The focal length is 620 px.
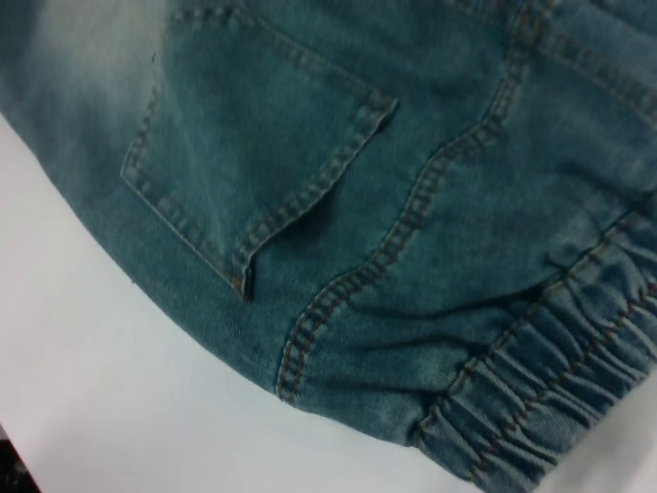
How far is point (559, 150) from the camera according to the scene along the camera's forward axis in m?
0.229

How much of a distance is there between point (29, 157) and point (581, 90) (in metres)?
0.294

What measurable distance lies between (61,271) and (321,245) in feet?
0.502

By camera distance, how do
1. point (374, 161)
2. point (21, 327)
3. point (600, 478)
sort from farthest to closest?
point (21, 327) > point (374, 161) > point (600, 478)

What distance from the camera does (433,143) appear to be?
0.834ft

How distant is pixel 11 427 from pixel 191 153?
165 mm

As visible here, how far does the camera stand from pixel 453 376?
23.6cm

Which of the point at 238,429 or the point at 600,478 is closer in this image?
the point at 600,478

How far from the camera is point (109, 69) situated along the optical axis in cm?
34.5

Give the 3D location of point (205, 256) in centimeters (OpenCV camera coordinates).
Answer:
(-5.8, 0.4, 27.9)

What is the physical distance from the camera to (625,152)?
0.718 feet

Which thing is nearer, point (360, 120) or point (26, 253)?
point (360, 120)

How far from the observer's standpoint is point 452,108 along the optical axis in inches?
10.02

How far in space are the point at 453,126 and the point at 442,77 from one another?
2.2 centimetres

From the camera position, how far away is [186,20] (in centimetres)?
32.0

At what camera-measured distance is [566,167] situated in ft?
0.749

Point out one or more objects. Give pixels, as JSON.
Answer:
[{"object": "waist", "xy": [543, 400]}]

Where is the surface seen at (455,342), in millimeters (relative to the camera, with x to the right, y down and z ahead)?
(46, 36, 237)
